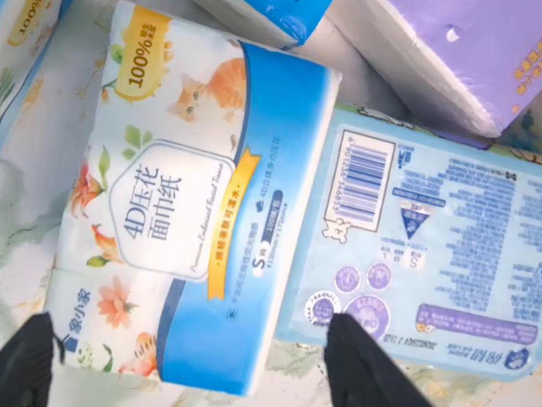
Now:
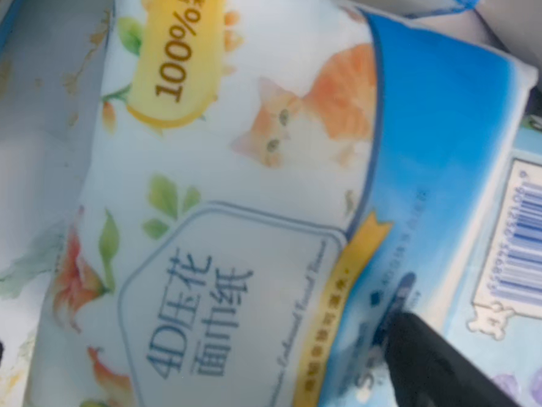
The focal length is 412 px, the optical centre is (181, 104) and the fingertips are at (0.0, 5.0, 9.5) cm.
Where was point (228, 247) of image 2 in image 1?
[167, 164]
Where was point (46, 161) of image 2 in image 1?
[62, 144]
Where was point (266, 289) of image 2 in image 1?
[189, 190]
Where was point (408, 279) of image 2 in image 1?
[278, 194]
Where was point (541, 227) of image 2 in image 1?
[364, 171]
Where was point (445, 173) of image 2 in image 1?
[290, 128]
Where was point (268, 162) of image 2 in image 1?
[187, 119]
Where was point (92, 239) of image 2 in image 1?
[95, 163]
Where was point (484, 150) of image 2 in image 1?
[311, 116]
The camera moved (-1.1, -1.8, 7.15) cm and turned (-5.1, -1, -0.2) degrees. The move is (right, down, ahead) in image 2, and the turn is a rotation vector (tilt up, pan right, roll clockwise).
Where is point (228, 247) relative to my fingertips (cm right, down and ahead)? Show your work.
Match in image 1: (167, 164)
Lens distortion: small
Without the rotation = (167, 164) rotated by (5.1, 1, 0.2) degrees = (174, 127)
Parallax in y = 127 - 247 = -120 px
Pixels from centre = 127 - 104 = 23 px
Depth = (focal length * move down - pixels from centre * move ahead) / parallax = (412 * (-1.8) - 23 * 7.15) / (-120) = (-741.6 - 164.45) / (-120) = -906.05 / (-120) = 7.6 cm
Right of the camera = (x - centre x) * depth / focal length = (228 - 181) * 7.6 / 412 = 0.9 cm
Down from the camera = (y - centre y) * depth / focal length = (247 - 104) * 7.6 / 412 = 2.6 cm
Offset = (right, down, depth) - fingertips = (0.9, 2.6, 7.6) - (0.0, 5.0, 9.5) = (0.9, -2.4, -1.9) cm
Is that point where the fingertips would close? no
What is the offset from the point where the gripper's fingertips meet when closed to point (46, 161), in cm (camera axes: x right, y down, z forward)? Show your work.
Match in image 1: (62, 144)
Lens distortion: small
Without the rotation = (62, 144) rotated by (5.1, 1, 0.2) degrees = (70, 107)
Parallax in y = 107 - 161 = -54 px
Pixels from centre = 107 - 104 = 3 px
Depth = (focal length * move down - pixels from centre * move ahead) / parallax = (412 * (-1.8) - 3 * 7.15) / (-54) = (-741.6 - 21.45) / (-54) = -763.05 / (-54) = 14.1 cm
Right of the camera ≈ -4.6 cm
Down from the camera ≈ 1.8 cm
Offset = (right, down, depth) - fingertips = (-4.6, 1.8, 14.1) - (0.0, 5.0, 9.5) = (-4.6, -3.2, 4.6) cm
Is that point where the fingertips would close? no
